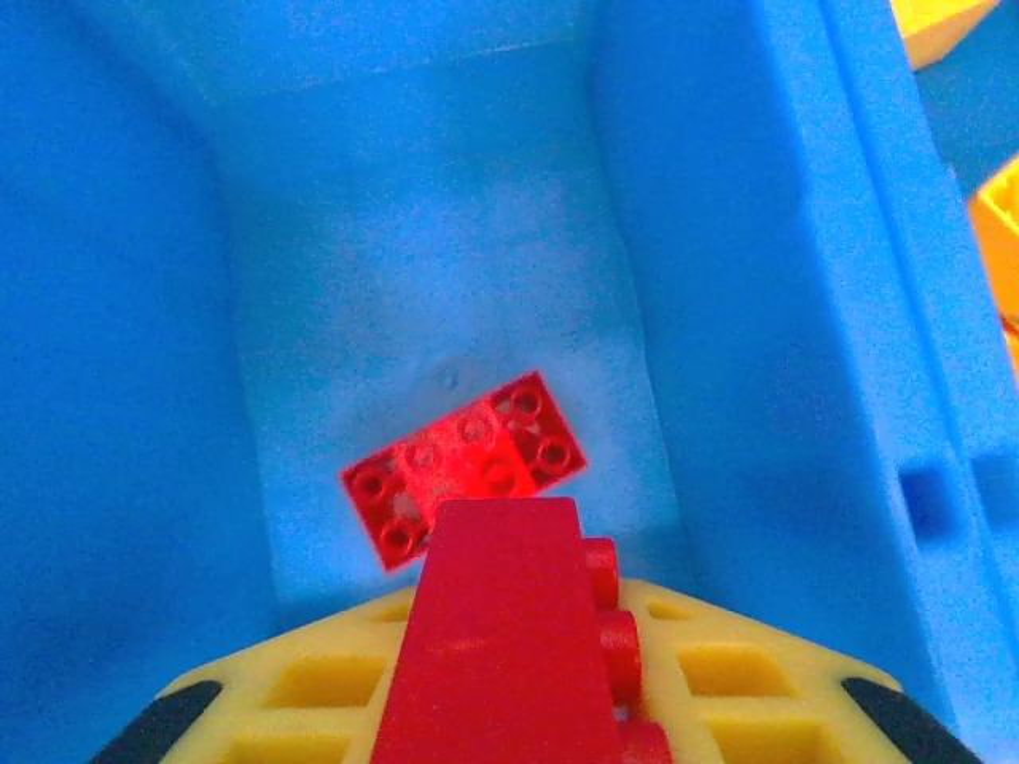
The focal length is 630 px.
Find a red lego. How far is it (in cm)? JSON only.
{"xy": [507, 444], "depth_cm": 17.1}
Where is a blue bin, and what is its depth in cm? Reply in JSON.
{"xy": [298, 223], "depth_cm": 20.5}
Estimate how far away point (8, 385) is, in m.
0.104
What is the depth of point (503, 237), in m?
0.204
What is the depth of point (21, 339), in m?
0.108
